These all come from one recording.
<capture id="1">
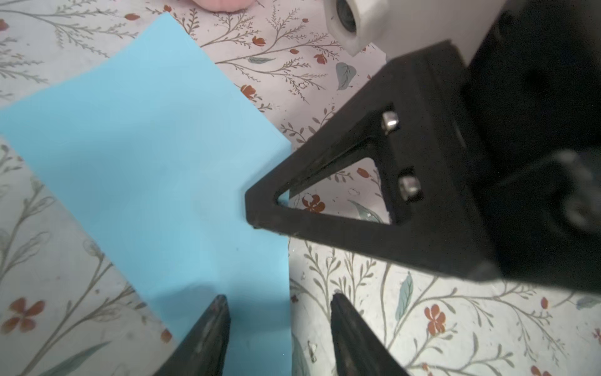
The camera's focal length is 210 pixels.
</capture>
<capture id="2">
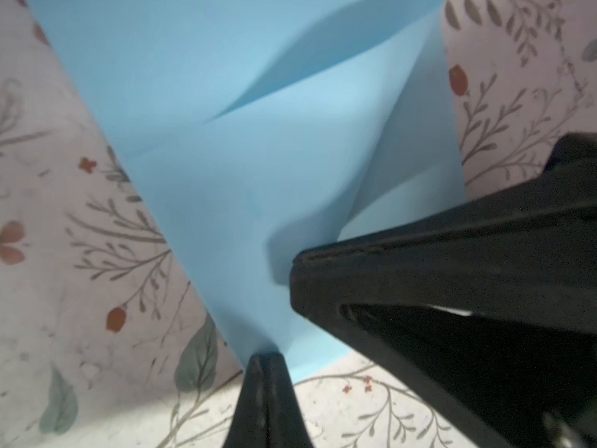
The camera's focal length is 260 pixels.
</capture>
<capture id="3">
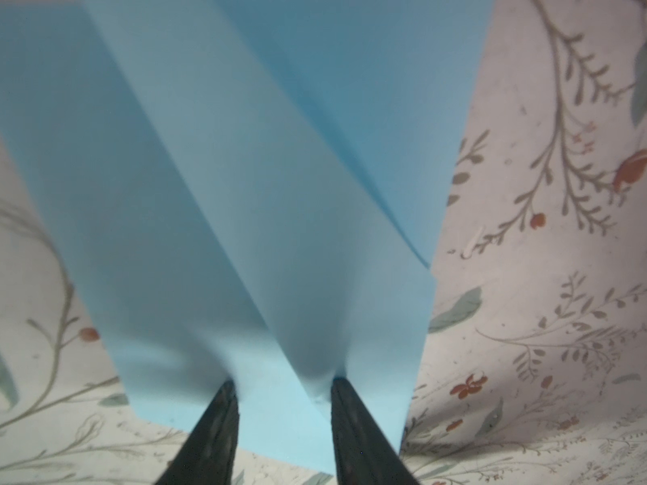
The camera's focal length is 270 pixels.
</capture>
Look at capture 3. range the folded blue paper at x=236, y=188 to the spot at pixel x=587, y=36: 87 millimetres.
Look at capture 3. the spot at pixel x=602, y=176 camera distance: 94 millimetres.
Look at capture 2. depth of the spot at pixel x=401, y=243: 70 millimetres.
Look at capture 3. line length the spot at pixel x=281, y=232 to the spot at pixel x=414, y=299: 52 millimetres.
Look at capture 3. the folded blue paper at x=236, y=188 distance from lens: 61 millimetres.
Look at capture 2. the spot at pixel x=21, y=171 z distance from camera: 57 millimetres.
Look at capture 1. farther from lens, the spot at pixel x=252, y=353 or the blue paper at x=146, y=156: The blue paper at x=146, y=156.
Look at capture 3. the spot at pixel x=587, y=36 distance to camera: 71 millimetres.
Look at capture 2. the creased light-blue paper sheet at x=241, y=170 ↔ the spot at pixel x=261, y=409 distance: 61 millimetres.
